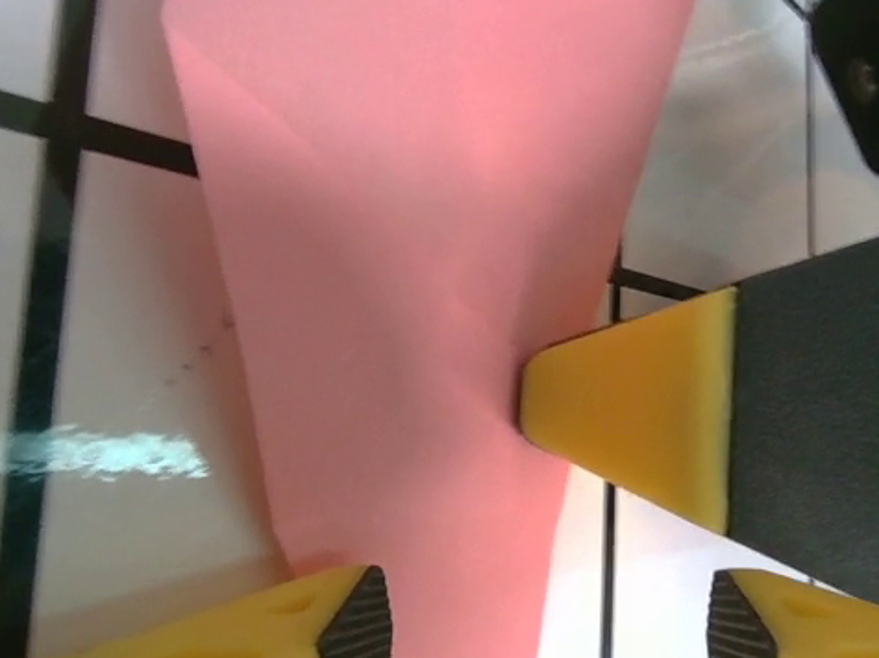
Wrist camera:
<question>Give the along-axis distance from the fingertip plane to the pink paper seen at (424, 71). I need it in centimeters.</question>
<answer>The pink paper seen at (424, 71): 5.4 cm.</answer>
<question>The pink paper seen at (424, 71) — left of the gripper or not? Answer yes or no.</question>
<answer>Yes</answer>
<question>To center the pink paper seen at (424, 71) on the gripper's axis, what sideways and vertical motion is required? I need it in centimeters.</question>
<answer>You'd move 2.0 cm to the left and 5.8 cm up.</answer>
